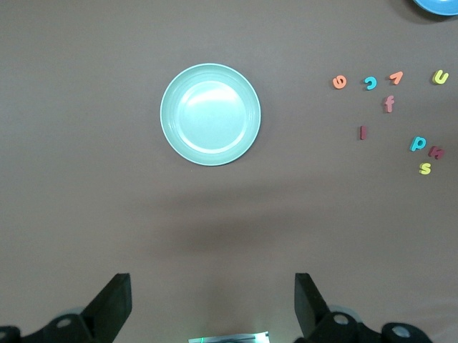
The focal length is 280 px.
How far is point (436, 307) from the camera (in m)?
0.654
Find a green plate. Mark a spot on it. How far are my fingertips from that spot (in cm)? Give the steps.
Where the fingertips would meet: at (213, 279), depth ≈ 16.4 cm
Green plate: at (210, 108), depth ≈ 55.9 cm
Ahead = object depth − fingertip depth = 55.9 − 16.4 = 39.5 cm
Right of the fingertips ≈ -3.1 cm
Down from the fingertips ≈ -19.5 cm
Total distance = √(ahead² + right² + down²) = √(39.5² + (-3.1)² + (-19.5)²) = 44.2 cm
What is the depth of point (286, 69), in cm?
55.2
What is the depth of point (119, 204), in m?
0.596
